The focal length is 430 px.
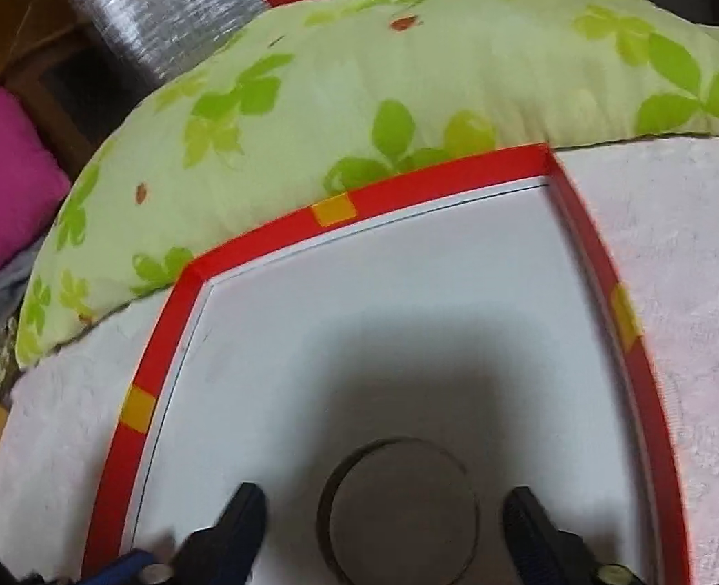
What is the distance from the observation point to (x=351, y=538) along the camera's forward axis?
0.141m

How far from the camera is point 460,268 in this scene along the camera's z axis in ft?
0.700

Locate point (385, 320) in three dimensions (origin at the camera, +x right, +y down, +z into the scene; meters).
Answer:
(0.013, 0.014, 0.210)

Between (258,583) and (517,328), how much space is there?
0.158 metres

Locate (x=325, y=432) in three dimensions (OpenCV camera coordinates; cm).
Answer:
(-1.5, 6.2, 18.1)

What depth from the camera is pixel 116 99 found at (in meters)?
0.813

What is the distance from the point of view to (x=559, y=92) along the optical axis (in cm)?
23.1

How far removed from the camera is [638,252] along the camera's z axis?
0.601 feet

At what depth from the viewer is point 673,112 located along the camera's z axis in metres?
0.211

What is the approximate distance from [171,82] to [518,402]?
53.5 centimetres

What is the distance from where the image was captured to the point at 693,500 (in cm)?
10.2

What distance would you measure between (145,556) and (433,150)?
0.285 m

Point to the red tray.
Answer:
[629,323]

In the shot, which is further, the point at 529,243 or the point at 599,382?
the point at 529,243

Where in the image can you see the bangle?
(398, 519)

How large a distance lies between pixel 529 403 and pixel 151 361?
23.0 centimetres

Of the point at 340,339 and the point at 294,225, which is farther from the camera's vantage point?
the point at 294,225

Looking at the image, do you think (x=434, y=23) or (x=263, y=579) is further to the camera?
(x=434, y=23)

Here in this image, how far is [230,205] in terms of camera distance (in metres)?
0.310
